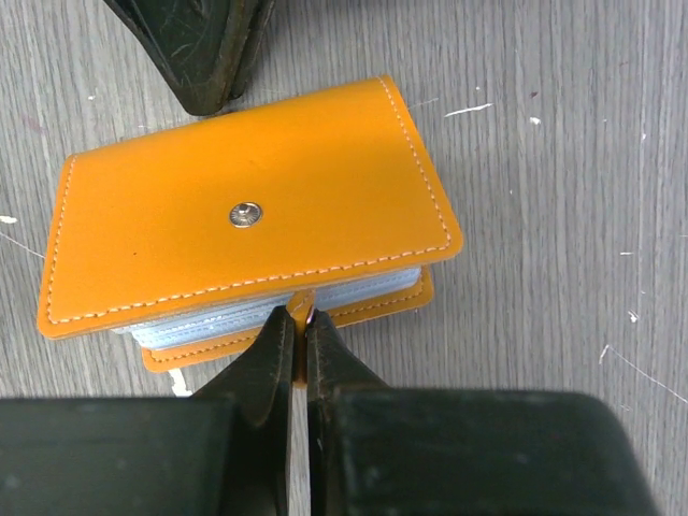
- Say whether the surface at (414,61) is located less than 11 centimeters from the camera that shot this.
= Nope
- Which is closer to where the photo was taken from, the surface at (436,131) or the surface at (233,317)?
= surface at (233,317)
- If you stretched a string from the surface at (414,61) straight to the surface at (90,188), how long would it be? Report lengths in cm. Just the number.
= 11.4
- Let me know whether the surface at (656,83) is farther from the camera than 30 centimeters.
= Nope
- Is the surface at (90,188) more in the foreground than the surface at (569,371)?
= Yep
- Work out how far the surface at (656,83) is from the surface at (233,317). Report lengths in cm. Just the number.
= 17.0
